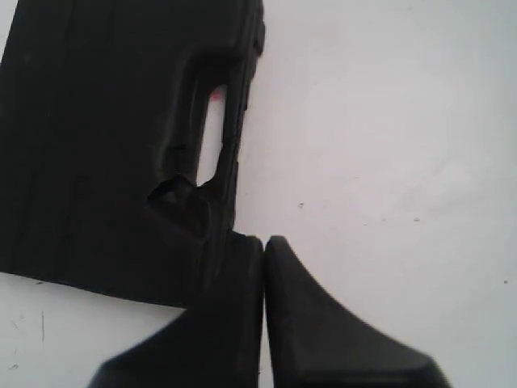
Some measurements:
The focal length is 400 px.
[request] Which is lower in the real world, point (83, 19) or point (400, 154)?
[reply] Point (400, 154) is lower.
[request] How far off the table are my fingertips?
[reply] The drop is 7.7 inches.
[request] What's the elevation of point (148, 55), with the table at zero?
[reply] Its height is 2.2 inches.
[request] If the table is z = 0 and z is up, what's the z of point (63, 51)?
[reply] It's 2.2 inches up.
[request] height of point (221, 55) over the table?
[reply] It's 1.9 inches up.
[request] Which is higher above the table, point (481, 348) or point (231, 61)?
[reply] Point (231, 61) is higher.
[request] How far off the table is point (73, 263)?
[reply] Its height is 2.2 inches.
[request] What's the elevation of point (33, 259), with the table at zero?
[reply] Its height is 2.2 inches.
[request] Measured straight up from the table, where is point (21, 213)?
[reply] It's 2.2 inches up.
